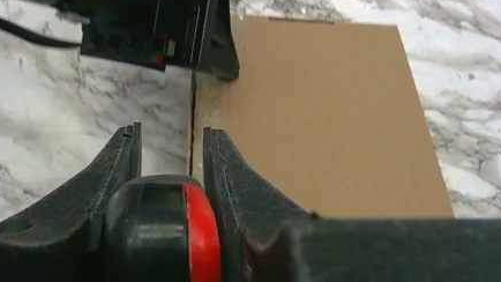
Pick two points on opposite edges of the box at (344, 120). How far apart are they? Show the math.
Actual size ≈ 18.2 cm
Endpoints: (192, 110), (426, 126)
Size in the image = √((426 − 192)² + (126 − 110)²) = 235 px
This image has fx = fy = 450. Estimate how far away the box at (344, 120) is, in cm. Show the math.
Distance = focal length × actual size ÷ size in the image = 450 × 18.2 ÷ 235 = 34.9 cm
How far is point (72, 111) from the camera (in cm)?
41.0
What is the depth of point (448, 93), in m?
0.450
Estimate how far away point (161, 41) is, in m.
0.294
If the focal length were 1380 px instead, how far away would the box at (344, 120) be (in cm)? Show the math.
Distance = focal length × actual size ÷ size in the image = 1380 × 18.2 ÷ 235 = 106.9 cm
